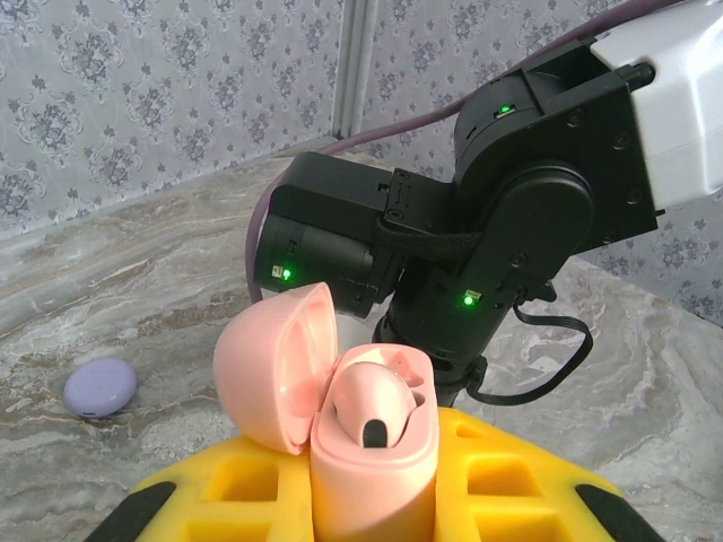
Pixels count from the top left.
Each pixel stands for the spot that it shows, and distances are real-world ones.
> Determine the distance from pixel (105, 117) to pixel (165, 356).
~31.6 cm.
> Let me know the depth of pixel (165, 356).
~38.9 cm.
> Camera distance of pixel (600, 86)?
~14.1 cm.
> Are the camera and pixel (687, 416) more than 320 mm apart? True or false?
True.
